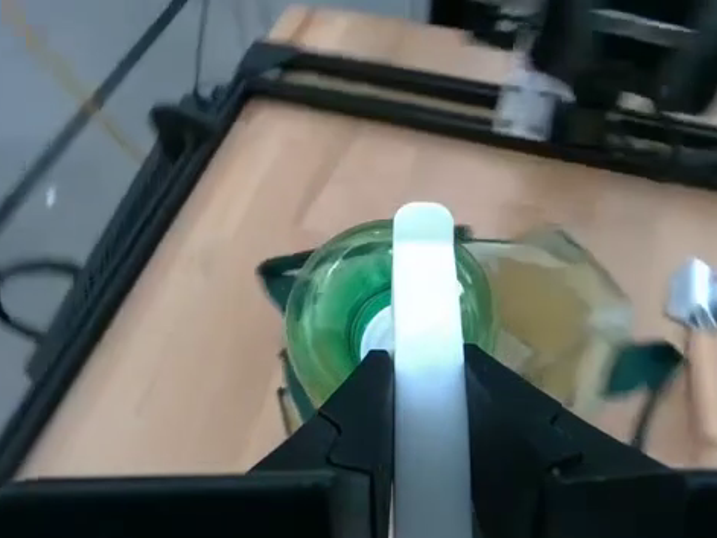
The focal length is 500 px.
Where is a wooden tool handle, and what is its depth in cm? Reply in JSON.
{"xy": [707, 406], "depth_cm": 38.0}
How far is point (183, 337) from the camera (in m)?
0.421
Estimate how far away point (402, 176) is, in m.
0.503
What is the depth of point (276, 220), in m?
0.479
